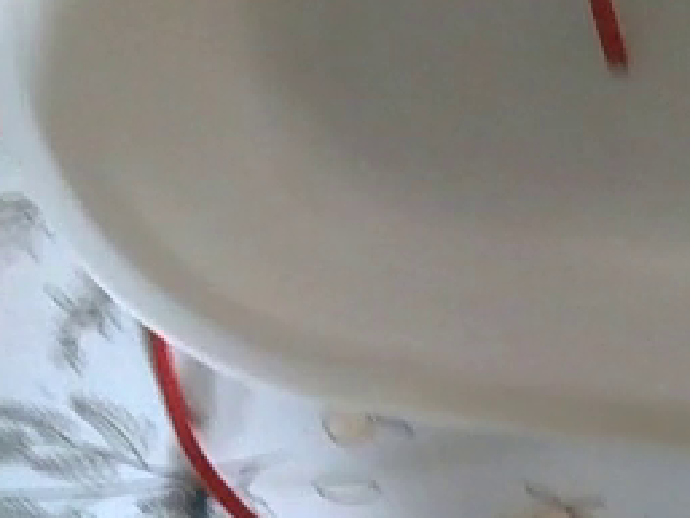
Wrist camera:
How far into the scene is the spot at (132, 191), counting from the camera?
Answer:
0.129 m.
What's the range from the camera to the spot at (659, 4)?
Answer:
0.165 m.
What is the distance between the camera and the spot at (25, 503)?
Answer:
0.202 m.
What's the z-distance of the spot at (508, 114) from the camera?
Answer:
0.172 m.
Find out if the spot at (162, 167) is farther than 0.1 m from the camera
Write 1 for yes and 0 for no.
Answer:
1
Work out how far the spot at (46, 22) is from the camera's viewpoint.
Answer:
0.126 m.
